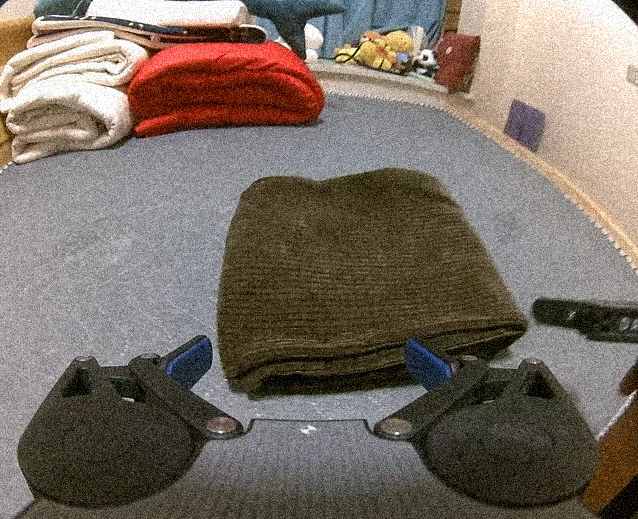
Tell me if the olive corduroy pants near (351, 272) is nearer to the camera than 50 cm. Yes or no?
yes
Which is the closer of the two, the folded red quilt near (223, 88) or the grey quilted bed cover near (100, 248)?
grey quilted bed cover
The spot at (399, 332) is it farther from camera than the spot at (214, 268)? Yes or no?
no
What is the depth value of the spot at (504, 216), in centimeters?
56.1
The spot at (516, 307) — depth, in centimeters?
27.2
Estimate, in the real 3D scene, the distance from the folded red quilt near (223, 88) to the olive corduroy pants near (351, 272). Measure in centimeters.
69.3
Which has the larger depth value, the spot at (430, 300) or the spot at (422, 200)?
spot at (422, 200)
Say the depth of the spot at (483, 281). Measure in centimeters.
29.2
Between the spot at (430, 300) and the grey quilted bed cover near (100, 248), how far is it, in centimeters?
46.2
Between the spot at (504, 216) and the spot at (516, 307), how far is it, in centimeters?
39.1
